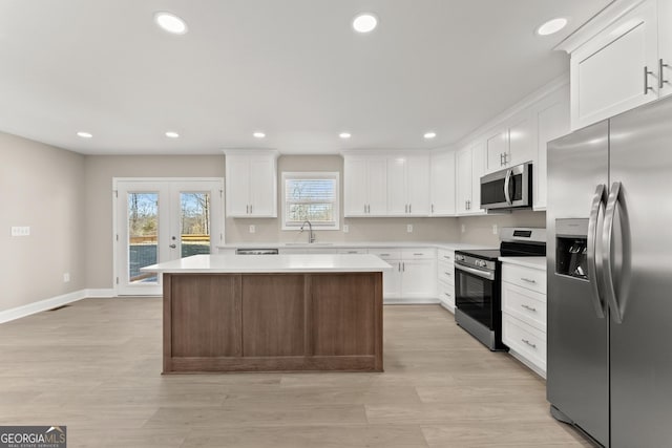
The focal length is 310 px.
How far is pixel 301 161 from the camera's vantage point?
549 cm

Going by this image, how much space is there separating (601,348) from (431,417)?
1052mm

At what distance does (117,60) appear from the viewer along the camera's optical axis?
235 cm

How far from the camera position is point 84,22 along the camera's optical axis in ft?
6.31

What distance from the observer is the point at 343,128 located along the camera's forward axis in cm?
403

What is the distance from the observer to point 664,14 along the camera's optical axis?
1.54 metres

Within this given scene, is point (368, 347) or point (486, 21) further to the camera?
point (368, 347)

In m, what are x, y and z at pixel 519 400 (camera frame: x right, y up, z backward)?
(1.30, -1.25, -2.23)

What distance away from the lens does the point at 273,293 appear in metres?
2.70

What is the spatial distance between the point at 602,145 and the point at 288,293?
2.33 metres

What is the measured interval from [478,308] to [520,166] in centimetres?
154

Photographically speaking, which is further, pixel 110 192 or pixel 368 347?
pixel 110 192

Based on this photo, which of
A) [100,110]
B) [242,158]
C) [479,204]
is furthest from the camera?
[242,158]

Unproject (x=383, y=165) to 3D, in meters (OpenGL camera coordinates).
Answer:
(0.79, 0.98, -5.21)

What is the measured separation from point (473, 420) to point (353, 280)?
1270 mm

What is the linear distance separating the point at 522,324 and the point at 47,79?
4.58m

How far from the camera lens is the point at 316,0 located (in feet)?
5.72

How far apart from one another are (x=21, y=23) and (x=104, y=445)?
2574mm

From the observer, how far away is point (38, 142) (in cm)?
459

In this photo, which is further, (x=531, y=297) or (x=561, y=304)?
(x=531, y=297)

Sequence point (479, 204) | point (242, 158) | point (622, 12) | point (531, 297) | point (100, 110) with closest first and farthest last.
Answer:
point (622, 12) < point (531, 297) < point (100, 110) < point (479, 204) < point (242, 158)

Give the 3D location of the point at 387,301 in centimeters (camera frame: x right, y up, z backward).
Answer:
(81, -121, -491)

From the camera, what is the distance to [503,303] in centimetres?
302
